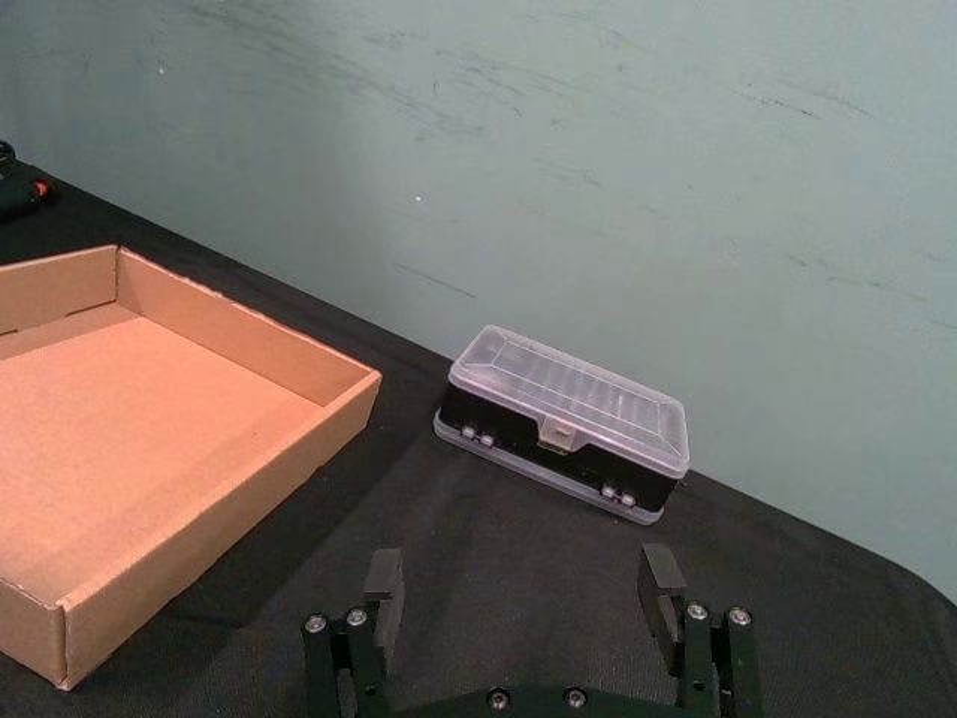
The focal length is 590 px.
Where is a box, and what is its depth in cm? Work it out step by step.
Location: (530, 407)
Opposite edges: (450, 374), (684, 473)
Size in the image = √((684 - 450)² + (473 - 374)²) = 254 px
Actual size ≈ 15.0 cm
Depth = focal length × actual size / size in the image = 590 × 15.0 / 254 = 34.8 cm
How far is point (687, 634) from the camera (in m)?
0.130
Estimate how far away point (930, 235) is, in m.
0.556
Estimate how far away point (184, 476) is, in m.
0.281
